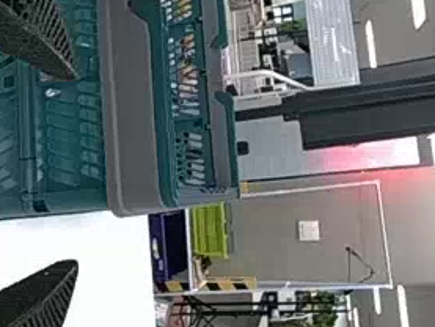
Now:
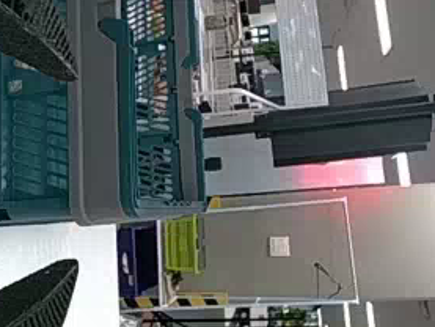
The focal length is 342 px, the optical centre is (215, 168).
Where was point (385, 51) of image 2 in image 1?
[418, 24]
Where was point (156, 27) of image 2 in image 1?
[181, 8]
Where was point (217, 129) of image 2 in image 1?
[242, 113]
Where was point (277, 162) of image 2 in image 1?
[306, 145]
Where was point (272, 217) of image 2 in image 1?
[301, 201]
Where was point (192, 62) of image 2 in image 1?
[221, 42]
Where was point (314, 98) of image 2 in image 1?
[345, 77]
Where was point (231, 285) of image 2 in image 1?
[259, 269]
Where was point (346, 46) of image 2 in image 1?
[375, 20]
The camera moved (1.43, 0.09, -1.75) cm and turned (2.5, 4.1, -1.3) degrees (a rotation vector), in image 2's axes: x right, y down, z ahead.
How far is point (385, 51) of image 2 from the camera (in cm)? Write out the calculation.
In image 1: (418, 24)
Lens distortion: small
Without the rotation = (418, 24) rotated by (-2.5, -4.1, 1.3) degrees = (386, 50)
Disparity in x = 386 - 385 = 1 px, too small to triangulate
Depth ≈ 441.9 cm
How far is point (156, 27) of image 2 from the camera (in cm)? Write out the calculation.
In image 1: (181, 8)
Lens distortion: small
Without the rotation = (181, 8) rotated by (-2.5, -4.1, 1.3) degrees = (160, 23)
Disparity in x = 160 - 156 = 4 px, too small to triangulate
Depth ≈ 62.6 cm
